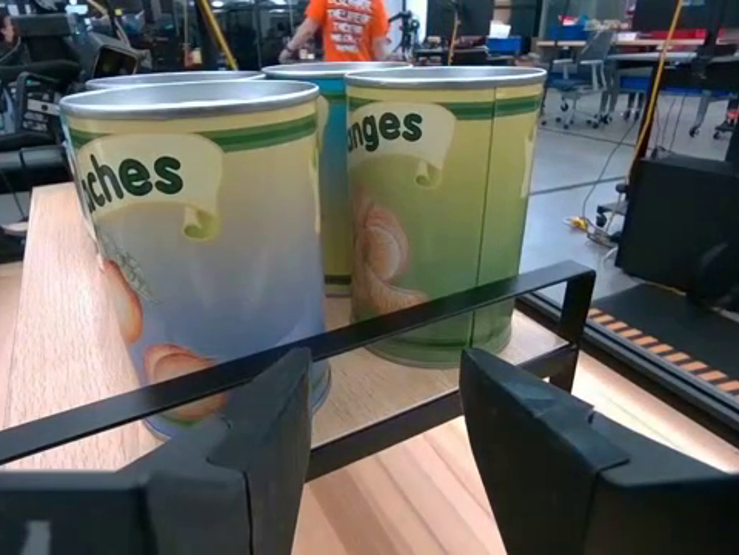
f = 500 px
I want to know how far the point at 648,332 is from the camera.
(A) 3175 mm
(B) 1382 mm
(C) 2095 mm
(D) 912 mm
C

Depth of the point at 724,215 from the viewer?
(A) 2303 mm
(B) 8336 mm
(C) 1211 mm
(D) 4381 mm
A

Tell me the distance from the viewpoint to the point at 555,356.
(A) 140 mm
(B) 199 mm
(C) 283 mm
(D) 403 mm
B

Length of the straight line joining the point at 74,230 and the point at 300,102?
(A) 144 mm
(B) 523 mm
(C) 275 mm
C

